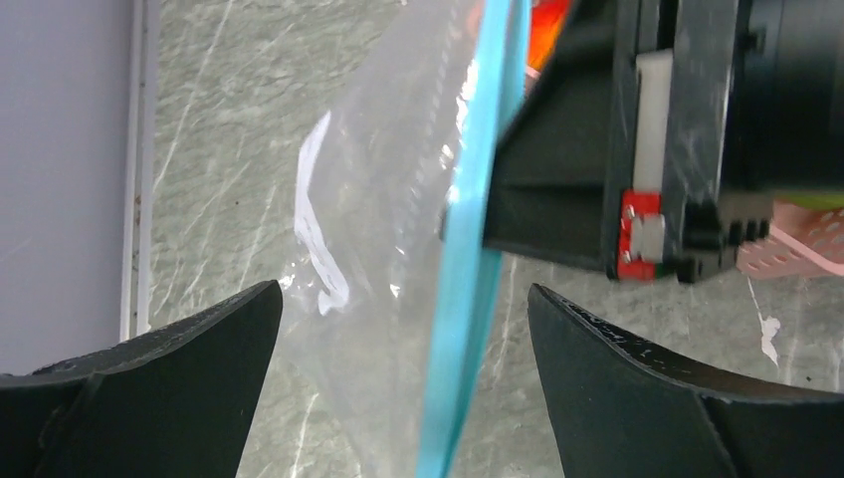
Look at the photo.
Find the depth of the pink basket near [801, 251].
Answer: 242 mm
Which way to the pink basket near [801, 251] from the tool tip, left or right?
Answer: right
